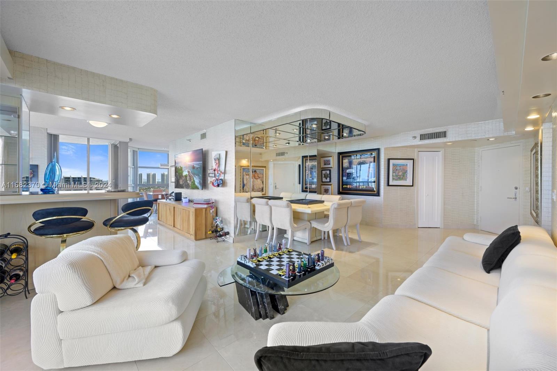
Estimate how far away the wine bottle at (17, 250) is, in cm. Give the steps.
Edges: (15, 242), (15, 258)
Physical size ≈ 17.3 cm
Apparent size = 258 − 242 = 16 px
Focal length ≈ 230 px
Distance from the camera = focal length × physical size / apparent size = 230 × 17.3 / 16 = 248.7 cm
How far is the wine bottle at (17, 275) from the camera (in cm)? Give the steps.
Edges: (17, 267), (17, 281)
Physical size ≈ 15.7 cm
Apparent size = 281 − 267 = 14 px
Distance from the camera = focal length × physical size / apparent size = 230 × 15.7 / 14 = 257.9 cm
